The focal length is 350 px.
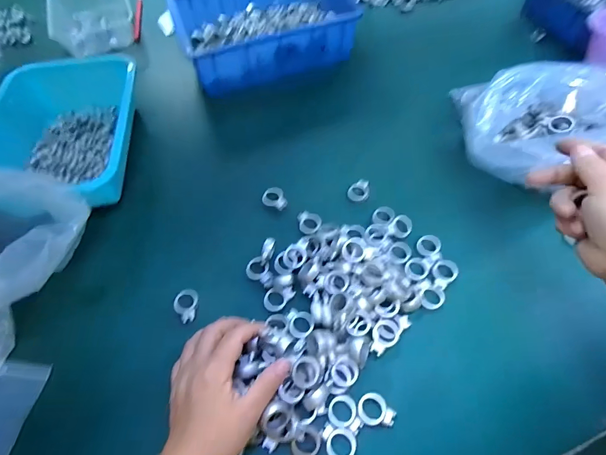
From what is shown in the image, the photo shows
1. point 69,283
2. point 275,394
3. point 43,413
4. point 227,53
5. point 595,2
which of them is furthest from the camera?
point 595,2

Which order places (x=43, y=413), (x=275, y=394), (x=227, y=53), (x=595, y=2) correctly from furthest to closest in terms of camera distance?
(x=595, y=2) → (x=227, y=53) → (x=43, y=413) → (x=275, y=394)

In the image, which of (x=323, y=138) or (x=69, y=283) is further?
(x=323, y=138)

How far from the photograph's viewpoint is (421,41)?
73.5 centimetres

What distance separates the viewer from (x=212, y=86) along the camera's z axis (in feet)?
1.88

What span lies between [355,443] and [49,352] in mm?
340

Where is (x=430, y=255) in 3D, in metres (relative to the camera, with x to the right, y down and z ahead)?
(0.152, 0.033, 0.416)

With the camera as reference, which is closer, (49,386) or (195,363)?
(195,363)

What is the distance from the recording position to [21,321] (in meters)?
0.39

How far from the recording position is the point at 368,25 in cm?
72.8

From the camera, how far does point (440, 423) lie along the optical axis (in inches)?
13.48

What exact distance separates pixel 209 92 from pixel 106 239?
29.8 centimetres

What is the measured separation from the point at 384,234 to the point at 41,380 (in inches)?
16.19

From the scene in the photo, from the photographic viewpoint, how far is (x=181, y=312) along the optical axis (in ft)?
1.30

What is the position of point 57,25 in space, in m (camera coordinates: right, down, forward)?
(-0.461, -0.379, 0.651)

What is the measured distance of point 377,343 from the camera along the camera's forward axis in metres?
0.36

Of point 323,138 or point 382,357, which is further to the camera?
point 323,138

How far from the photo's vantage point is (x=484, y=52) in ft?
2.32

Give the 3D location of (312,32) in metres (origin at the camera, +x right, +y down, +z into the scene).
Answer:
(0.014, -0.314, 0.560)

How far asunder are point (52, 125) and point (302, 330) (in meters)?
0.51

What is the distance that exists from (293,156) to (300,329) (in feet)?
0.95

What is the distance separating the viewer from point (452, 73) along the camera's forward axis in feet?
2.42

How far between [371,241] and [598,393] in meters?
0.26
